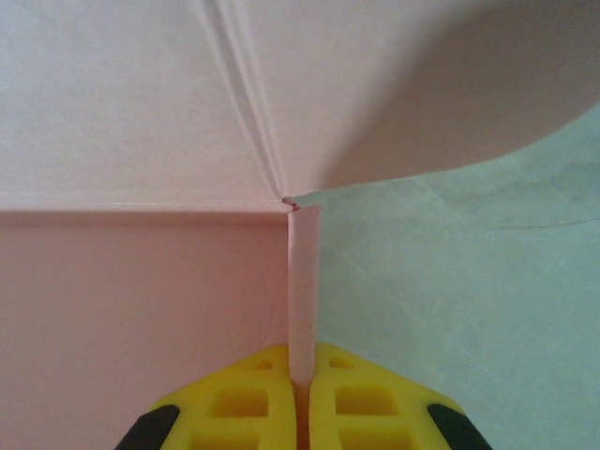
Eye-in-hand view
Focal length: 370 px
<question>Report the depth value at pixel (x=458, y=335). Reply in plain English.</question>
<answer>Its depth is about 12.1 centimetres.</answer>
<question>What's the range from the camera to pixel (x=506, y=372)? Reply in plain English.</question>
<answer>Somewhere near 12.0 centimetres.</answer>
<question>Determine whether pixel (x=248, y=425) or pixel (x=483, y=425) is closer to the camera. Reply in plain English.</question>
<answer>Pixel (x=248, y=425).</answer>
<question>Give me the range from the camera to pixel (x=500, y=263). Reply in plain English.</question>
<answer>Roughly 11.9 centimetres from the viewpoint.</answer>
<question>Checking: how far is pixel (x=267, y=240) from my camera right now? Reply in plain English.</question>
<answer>Somewhere near 11.4 centimetres.</answer>
